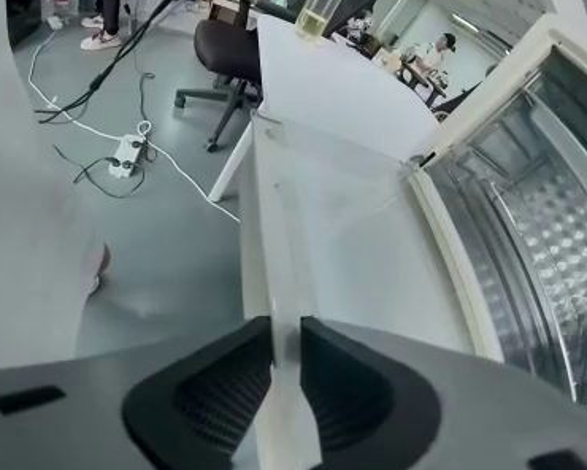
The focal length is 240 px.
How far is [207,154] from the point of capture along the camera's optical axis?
3.649 feet

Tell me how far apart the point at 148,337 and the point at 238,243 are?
497 mm

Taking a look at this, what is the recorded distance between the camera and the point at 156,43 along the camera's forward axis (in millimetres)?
1380

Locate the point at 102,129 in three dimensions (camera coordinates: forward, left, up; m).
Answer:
(0.889, 0.937, 0.487)

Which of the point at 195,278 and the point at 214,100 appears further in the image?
the point at 214,100

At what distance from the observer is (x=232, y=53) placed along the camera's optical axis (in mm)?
825

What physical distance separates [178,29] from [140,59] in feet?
3.68

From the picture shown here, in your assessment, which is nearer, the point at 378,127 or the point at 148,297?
the point at 378,127

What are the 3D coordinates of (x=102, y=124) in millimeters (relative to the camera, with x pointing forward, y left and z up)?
(897, 953, 519)

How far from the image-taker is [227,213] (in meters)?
1.03

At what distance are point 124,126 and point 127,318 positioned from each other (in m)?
0.91

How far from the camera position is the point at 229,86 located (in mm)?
1410

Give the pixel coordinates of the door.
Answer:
(322, 229)

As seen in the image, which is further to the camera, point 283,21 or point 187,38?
point 187,38

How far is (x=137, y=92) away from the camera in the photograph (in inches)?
42.23

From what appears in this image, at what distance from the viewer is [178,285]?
0.82 meters

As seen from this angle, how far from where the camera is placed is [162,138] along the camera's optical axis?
103.0cm

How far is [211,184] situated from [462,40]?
767.7 cm
